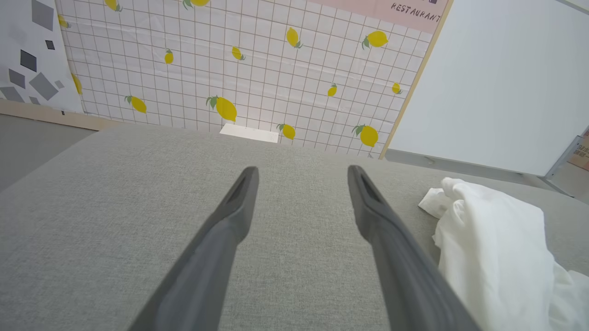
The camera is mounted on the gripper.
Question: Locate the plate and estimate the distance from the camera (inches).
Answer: I can't answer that: there isn't a plate in the photo.

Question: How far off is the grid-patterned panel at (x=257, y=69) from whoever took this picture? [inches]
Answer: The grid-patterned panel at (x=257, y=69) sits about 31.2 in away.

